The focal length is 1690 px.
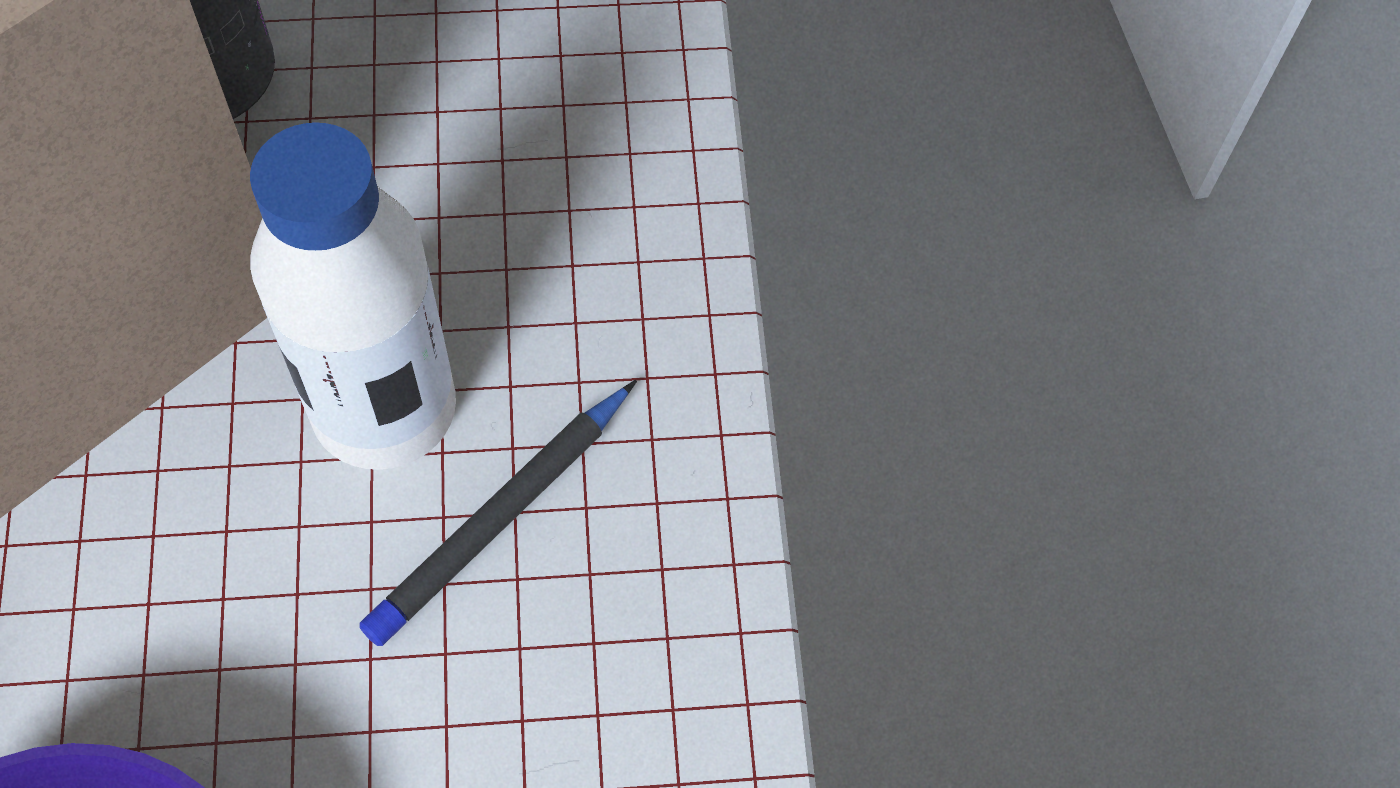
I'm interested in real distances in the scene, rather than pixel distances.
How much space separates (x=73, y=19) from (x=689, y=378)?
21.9 cm

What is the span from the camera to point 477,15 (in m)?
0.60

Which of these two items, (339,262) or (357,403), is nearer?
(339,262)

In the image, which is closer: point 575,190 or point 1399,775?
point 575,190

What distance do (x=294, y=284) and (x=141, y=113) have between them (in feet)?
0.20

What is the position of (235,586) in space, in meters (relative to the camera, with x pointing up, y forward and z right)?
(-0.058, 0.504, -0.139)

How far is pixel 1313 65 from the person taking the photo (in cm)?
165.9

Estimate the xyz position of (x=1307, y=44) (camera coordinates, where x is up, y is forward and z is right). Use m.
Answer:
(0.346, 1.670, 0.601)

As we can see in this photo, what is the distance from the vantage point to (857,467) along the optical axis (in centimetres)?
144.6

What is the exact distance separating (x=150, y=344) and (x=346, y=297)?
0.10 m

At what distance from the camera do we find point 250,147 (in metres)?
0.58

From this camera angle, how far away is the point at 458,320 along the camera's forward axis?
54.8 centimetres

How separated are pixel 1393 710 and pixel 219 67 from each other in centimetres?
113.8

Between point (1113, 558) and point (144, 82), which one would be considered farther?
point (1113, 558)

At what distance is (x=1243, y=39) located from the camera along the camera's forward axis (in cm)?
142.7

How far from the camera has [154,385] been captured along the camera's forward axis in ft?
1.72

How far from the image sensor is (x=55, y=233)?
443 mm
